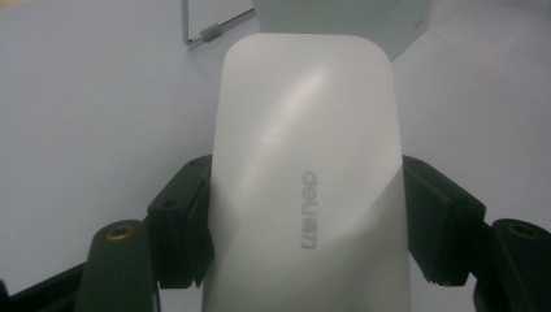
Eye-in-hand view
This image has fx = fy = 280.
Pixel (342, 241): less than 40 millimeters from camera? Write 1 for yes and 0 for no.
0

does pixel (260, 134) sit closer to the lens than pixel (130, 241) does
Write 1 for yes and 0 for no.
0

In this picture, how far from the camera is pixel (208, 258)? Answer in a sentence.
I'd say 82 millimeters.

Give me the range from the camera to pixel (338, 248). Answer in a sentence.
The camera is 81 millimeters from pixel (338, 248).

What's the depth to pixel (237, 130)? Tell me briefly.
Around 89 millimeters.

